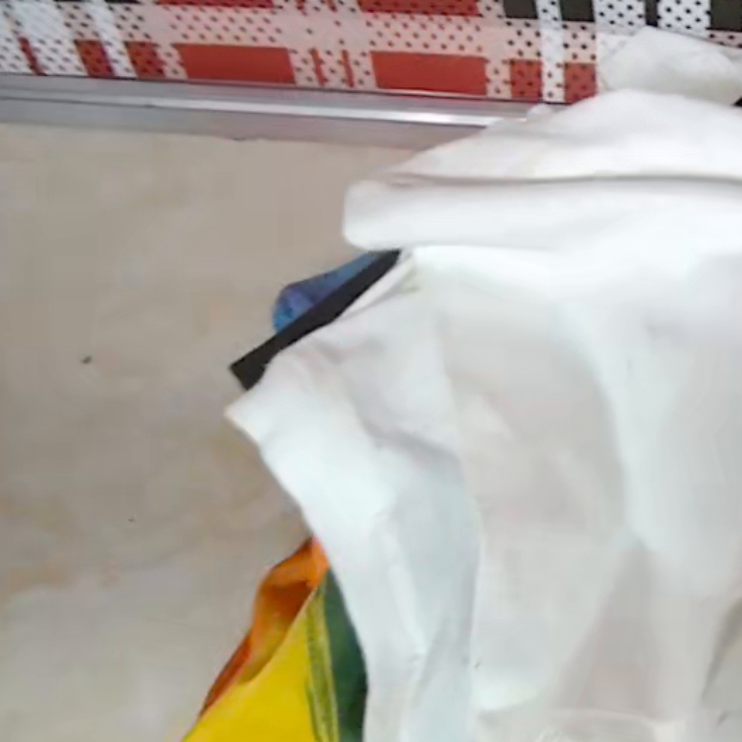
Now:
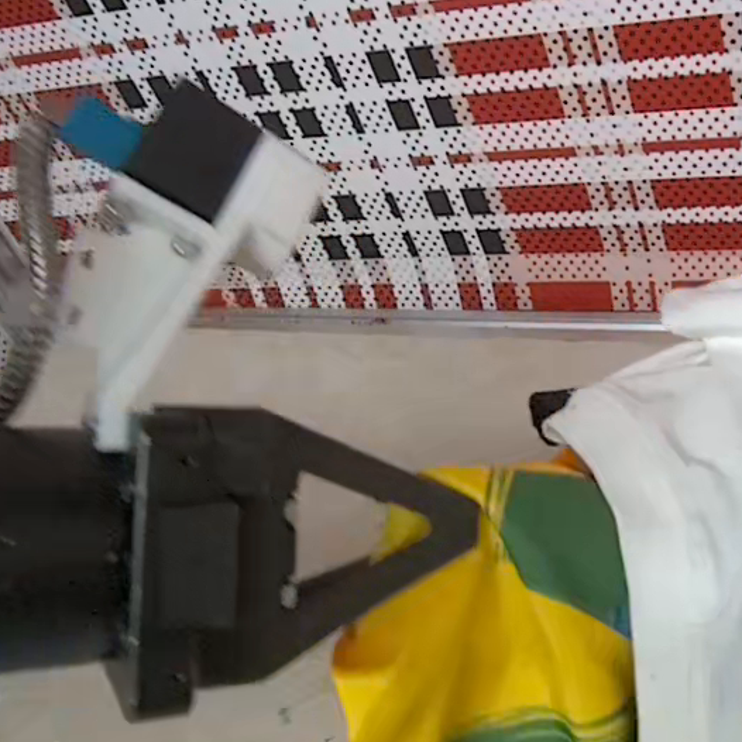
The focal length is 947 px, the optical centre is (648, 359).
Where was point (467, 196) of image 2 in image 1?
out of view
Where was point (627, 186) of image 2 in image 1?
out of view
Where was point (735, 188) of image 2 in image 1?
out of view
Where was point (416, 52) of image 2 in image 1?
out of view
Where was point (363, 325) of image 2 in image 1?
out of view
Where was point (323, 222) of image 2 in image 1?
out of view
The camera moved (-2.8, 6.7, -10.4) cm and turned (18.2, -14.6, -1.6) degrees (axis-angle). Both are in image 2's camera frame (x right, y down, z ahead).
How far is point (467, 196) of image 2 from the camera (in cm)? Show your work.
In image 1: out of view, so can't triangulate
Estimated depth ≈ 68.9 cm
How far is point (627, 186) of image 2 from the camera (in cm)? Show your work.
In image 1: out of view, so can't triangulate
Estimated depth ≈ 64.3 cm
